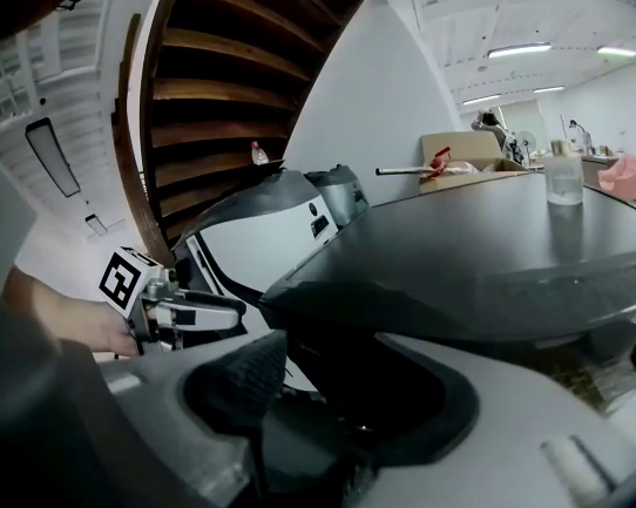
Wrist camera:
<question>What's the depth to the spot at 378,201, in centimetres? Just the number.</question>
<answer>154.0</answer>
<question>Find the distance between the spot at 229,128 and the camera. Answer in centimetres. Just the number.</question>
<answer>109.5</answer>
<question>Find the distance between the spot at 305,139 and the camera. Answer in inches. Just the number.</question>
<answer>60.3</answer>
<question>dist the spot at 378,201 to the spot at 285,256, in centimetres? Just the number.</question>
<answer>130.9</answer>
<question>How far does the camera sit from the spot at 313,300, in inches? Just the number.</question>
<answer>8.3</answer>
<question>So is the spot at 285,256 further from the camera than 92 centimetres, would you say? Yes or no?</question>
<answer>No.</answer>
